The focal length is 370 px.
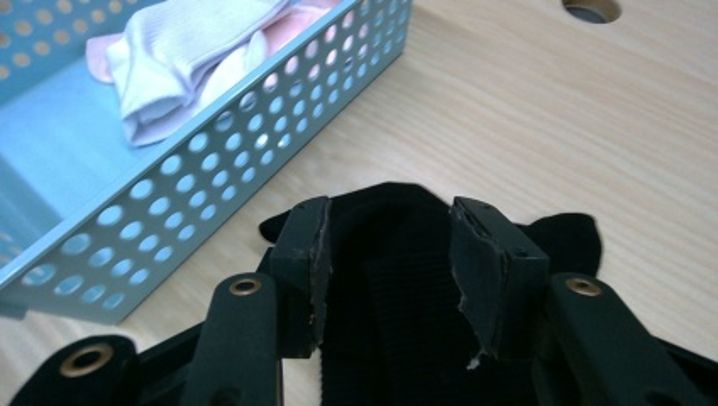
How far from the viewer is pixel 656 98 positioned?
0.27m

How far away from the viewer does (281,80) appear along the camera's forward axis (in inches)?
7.18

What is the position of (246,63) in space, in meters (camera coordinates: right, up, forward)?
(-0.077, 0.096, 0.252)

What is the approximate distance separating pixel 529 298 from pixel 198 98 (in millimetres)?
240

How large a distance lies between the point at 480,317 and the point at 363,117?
19.6 cm

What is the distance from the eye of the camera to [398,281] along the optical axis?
183mm

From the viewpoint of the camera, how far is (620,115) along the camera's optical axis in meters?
0.26

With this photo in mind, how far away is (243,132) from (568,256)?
18.6cm

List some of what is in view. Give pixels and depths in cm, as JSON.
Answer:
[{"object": "perforated basket wall", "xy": [210, 193], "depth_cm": 18.9}, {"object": "ribbed black sock", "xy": [569, 237], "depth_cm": 20.8}]

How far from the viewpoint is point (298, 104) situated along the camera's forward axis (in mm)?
210

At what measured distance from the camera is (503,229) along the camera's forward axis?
0.272 ft

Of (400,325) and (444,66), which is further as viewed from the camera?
(444,66)

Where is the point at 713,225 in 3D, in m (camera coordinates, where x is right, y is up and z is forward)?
(0.212, -0.014, 0.219)

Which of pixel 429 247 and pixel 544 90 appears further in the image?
pixel 544 90

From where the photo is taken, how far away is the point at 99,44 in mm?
276

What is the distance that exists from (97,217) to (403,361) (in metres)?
0.14

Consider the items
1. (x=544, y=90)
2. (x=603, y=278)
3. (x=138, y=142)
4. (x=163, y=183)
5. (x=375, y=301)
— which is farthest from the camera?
(x=544, y=90)

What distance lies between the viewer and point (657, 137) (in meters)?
0.25
